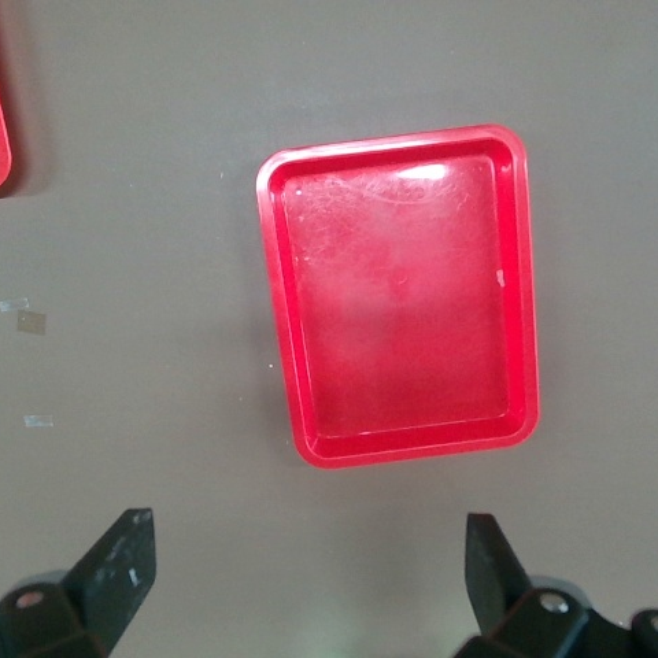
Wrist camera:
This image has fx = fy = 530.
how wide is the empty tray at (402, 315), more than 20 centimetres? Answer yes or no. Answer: Yes
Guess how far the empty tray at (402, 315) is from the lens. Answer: It's 56.6 centimetres away.
